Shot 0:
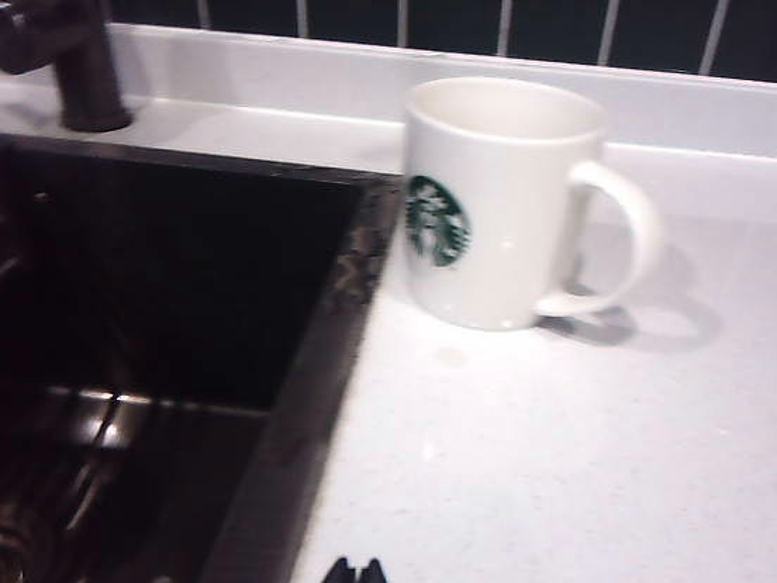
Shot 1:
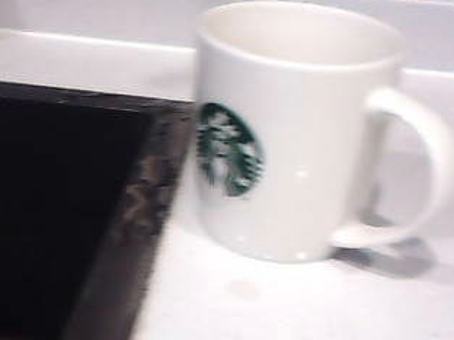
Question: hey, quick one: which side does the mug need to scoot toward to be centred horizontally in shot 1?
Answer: left

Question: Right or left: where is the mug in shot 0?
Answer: right

